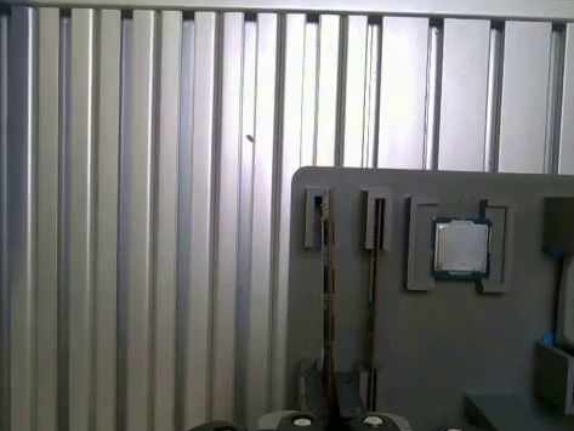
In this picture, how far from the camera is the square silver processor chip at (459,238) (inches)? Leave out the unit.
11.5

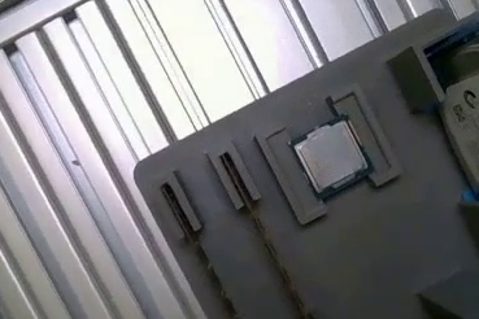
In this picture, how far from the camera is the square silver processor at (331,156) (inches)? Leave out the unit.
11.2

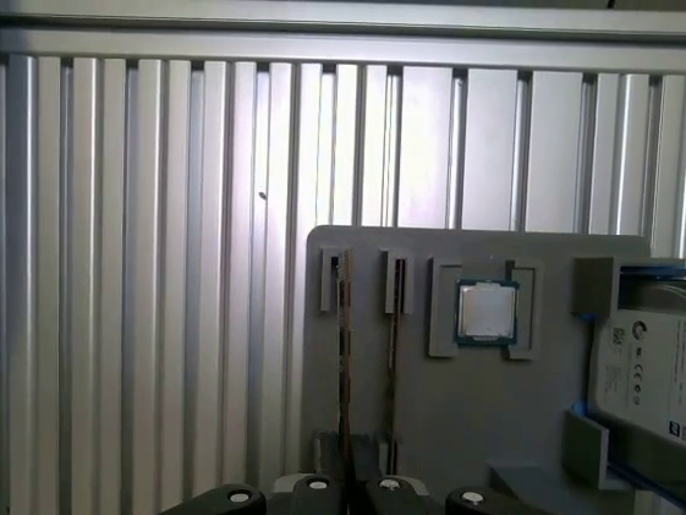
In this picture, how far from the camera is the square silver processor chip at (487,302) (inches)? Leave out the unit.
10.9

